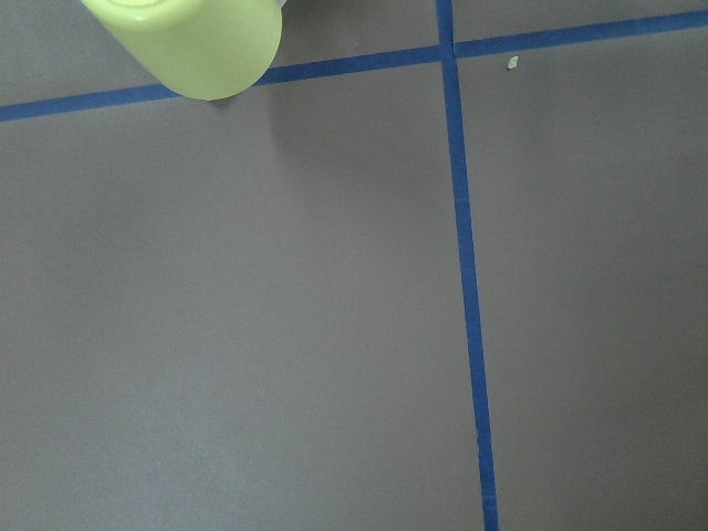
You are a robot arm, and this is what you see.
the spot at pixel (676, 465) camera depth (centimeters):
34.7
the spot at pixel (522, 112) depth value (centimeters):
32.5
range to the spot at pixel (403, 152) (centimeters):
33.2
